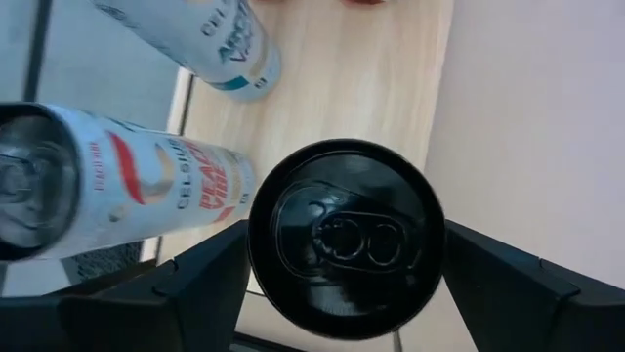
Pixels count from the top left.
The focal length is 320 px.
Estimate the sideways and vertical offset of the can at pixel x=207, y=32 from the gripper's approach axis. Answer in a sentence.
Move 65 mm to the left and 71 mm up.
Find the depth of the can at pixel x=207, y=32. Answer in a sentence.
The depth is 160 mm.
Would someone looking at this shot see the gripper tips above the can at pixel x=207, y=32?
No.
